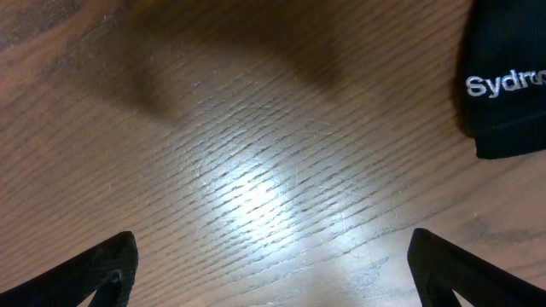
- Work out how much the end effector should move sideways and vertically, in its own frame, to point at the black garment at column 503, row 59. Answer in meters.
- 0.10 meters right / 0.06 meters up.
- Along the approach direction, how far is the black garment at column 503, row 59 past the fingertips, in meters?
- About 0.05 meters.
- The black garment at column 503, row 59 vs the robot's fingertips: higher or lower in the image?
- Higher.
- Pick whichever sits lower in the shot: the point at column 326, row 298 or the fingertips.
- The point at column 326, row 298.
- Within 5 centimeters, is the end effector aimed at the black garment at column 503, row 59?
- No.
